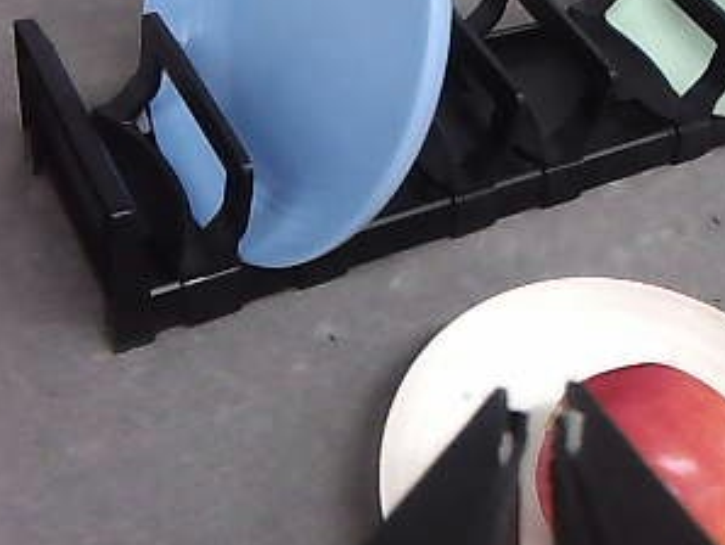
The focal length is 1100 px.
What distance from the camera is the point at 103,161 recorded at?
0.43m

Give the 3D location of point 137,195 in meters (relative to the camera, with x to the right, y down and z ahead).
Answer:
(-0.095, -0.034, 0.495)

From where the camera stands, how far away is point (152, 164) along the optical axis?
497 mm

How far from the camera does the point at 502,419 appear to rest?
118mm

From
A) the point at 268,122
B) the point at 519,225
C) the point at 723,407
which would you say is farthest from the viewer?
the point at 519,225

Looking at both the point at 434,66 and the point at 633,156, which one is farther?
the point at 633,156

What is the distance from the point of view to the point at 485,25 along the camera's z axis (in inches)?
22.73

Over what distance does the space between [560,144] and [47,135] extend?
0.776 ft

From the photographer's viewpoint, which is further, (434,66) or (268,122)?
(268,122)

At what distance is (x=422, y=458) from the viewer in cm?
43.4

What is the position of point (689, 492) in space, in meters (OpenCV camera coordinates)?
(0.107, 0.073, 0.362)

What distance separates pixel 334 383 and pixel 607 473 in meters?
0.37

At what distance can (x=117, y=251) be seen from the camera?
42.6 cm

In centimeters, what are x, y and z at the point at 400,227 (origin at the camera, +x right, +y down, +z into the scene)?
(1.7, -2.0, 50.8)

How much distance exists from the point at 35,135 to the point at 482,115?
8.15 inches

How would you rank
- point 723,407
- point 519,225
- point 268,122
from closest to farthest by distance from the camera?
point 723,407
point 268,122
point 519,225

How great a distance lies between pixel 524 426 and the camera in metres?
0.11

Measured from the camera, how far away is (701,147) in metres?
0.59

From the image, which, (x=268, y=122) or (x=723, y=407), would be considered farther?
(x=268, y=122)

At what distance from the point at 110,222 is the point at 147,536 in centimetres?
11.2

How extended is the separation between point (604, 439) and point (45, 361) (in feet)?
1.26

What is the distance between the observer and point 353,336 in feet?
1.60

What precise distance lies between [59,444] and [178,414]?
0.140 feet
